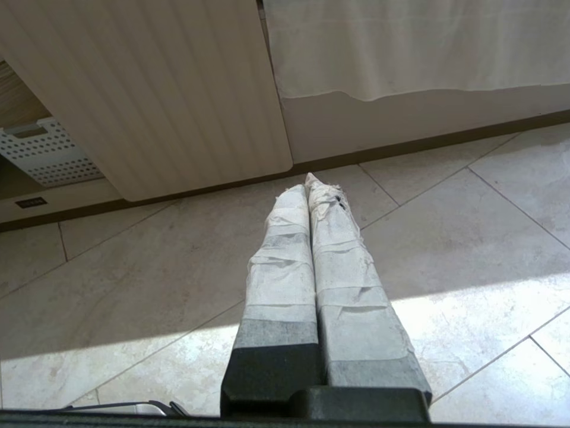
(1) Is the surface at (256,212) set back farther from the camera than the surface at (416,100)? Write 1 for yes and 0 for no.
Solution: 1
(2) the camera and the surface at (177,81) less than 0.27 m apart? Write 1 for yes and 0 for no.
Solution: 0
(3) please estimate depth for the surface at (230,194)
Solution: 0.938 m
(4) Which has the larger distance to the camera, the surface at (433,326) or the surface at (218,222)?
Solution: the surface at (218,222)
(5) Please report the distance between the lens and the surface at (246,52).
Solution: 0.624 m
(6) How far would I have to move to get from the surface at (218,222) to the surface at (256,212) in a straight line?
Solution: 0.092 m
